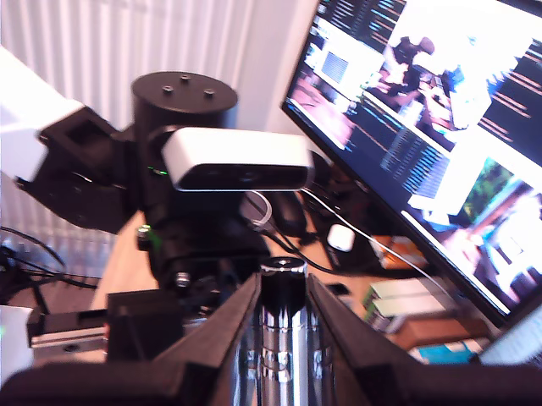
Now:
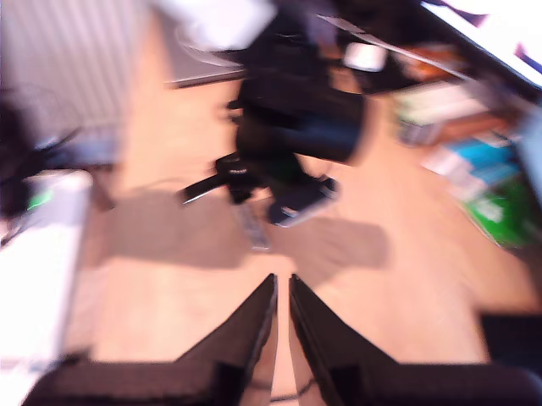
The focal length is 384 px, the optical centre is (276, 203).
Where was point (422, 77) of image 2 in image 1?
[384, 264]
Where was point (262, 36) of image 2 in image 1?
moved
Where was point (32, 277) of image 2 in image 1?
out of view
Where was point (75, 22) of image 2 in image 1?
hidden
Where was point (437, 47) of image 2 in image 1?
[398, 238]
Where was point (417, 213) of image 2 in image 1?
out of view
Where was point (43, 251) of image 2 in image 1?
out of view
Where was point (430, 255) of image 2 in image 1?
out of view
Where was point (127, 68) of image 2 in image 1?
hidden
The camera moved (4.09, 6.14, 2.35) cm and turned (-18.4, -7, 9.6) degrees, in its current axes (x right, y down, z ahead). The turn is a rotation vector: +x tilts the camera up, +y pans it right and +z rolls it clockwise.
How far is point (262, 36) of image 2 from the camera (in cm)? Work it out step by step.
Match in image 1: it moved, so can't triangulate
Depth by eye ≈ 25.6 cm
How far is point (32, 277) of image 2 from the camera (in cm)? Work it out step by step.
Match in image 1: out of view, so can't triangulate
Depth by eye ≈ 45.9 cm
